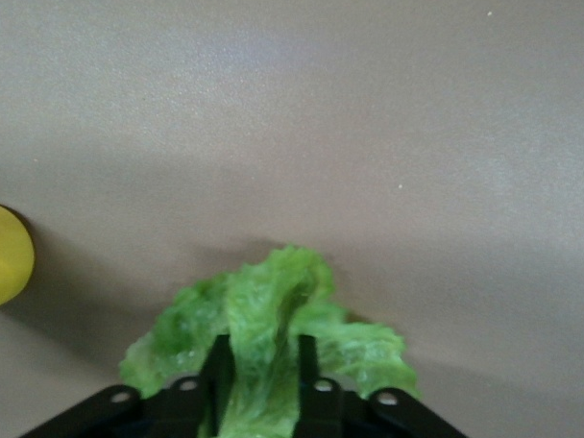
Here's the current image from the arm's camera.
Operator: What is the depth value of the spot at (20, 274)?
(1) 0.31 metres (2) 0.16 metres
Robot: (2)
Operator: What is the depth value of the ruffled green lettuce leaf seen at (269, 318)?
(1) 0.03 metres (2) 0.14 metres (3) 0.07 metres
Robot: (2)
Operator: What is the depth value of the spot at (568, 68)?
(1) 0.03 metres (2) 0.14 metres (3) 0.07 metres
Robot: (2)
Operator: What is the depth value of the spot at (113, 17)?
(1) 0.30 metres (2) 0.15 metres (3) 0.08 metres
Robot: (2)
Operator: What is the depth value of the spot at (9, 112)?
(1) 0.04 metres (2) 0.16 metres (3) 0.08 metres
Robot: (2)
Operator: What is the depth value of the spot at (99, 174)?
(1) 0.07 metres (2) 0.16 metres
Robot: (2)
Operator: Estimate the distance from the camera to the spot at (575, 61).
(1) 0.14 metres (2) 0.06 metres (3) 0.31 metres
Robot: (1)
Operator: Can you tell how far the spot at (211, 223) is from the camera?
(1) 0.08 metres (2) 0.16 metres
Robot: (2)
